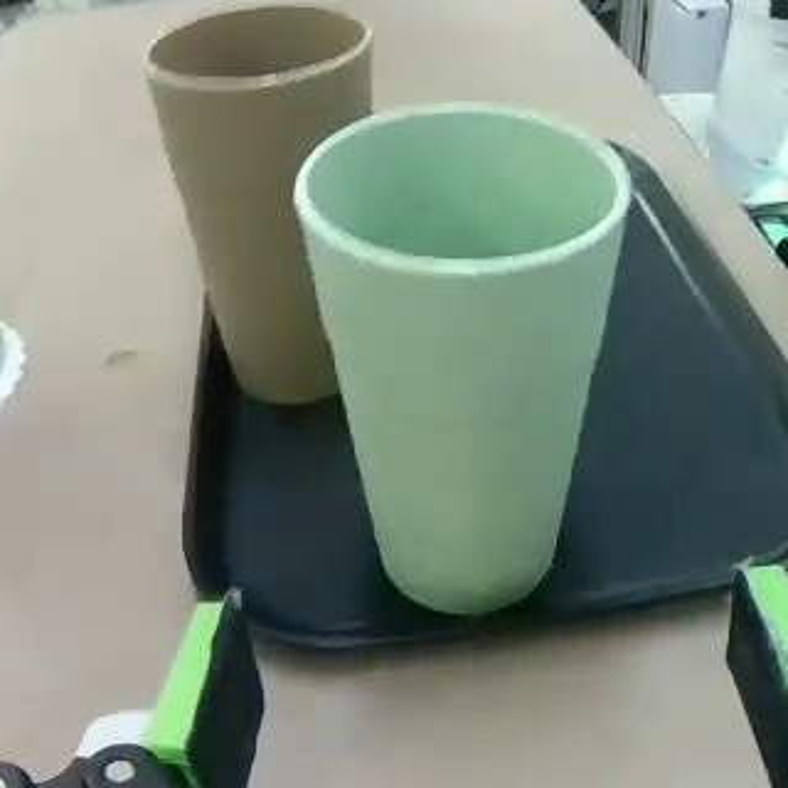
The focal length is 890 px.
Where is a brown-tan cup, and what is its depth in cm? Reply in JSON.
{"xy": [252, 84], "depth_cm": 27.3}
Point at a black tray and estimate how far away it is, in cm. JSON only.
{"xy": [712, 469], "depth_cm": 35.4}
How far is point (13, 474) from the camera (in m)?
0.336
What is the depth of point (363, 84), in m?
0.304
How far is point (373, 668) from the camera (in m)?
0.282
